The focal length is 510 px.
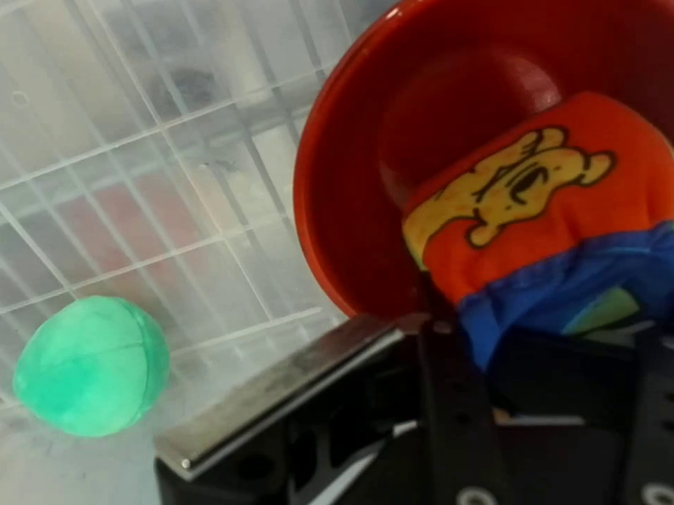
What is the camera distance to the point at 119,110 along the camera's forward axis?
0.219 meters

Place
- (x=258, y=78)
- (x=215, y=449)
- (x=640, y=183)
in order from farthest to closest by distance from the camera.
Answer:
(x=258, y=78)
(x=640, y=183)
(x=215, y=449)

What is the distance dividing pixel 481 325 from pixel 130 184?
0.590 ft

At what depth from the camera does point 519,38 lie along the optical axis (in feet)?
0.617

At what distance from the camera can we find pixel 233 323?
0.284 m

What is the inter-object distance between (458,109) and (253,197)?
0.101m

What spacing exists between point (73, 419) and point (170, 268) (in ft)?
0.261

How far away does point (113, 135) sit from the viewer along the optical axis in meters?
0.225

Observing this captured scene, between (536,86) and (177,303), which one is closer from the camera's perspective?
(536,86)

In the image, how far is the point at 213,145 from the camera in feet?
0.750

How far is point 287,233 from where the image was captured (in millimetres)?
254

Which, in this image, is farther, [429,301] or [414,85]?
[414,85]

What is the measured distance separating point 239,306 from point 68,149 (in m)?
0.109

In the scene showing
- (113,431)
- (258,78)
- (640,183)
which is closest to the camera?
(640,183)

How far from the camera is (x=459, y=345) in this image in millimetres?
114

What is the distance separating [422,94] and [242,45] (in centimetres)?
7.4

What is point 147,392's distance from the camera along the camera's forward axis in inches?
9.44

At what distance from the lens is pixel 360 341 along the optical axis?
0.387 feet

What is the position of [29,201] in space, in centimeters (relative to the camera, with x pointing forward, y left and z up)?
(24.1, 14.0, 2.3)

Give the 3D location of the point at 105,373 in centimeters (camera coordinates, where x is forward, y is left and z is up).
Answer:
(22.7, 10.0, -5.3)

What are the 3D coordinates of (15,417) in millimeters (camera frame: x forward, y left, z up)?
(312, 189, -98)

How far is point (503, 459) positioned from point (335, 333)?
0.056m

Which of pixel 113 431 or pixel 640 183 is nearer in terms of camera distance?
pixel 640 183
